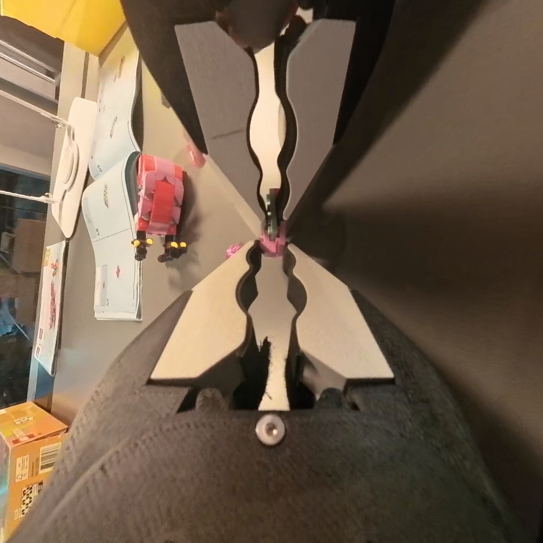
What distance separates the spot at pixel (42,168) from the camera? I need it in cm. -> ~301.7 centimetres
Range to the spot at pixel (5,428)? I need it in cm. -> ~38.2 centimetres
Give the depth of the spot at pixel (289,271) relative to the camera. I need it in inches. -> ~5.1 inches
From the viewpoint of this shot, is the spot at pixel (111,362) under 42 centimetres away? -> yes
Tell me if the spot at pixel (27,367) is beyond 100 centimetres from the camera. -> yes
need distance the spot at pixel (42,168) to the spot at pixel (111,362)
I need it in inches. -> ~161.1 inches
